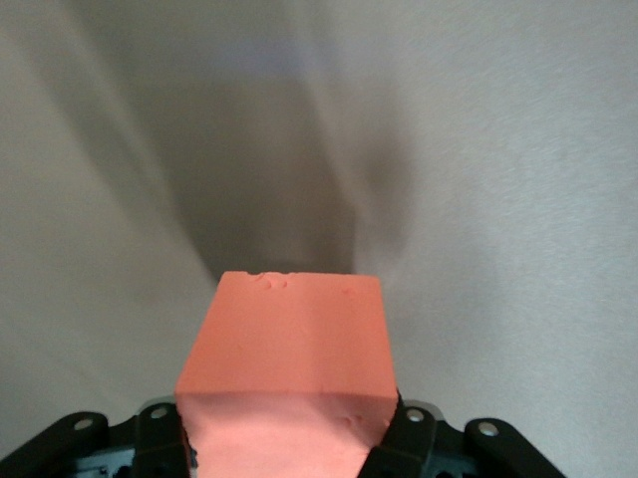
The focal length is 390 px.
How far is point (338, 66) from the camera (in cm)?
13.9
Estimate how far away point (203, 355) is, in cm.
11.2
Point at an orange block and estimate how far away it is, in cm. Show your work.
Position in the image: (286, 390)
Opposite edges: (180, 374), (393, 374)
Size in the image = 393 - 180 = 213 px
Real size ≈ 6.0 cm
Depth = focal length × real size / size in the image = 390 × 6.0 / 213 = 11.0 cm
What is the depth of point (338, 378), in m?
0.106
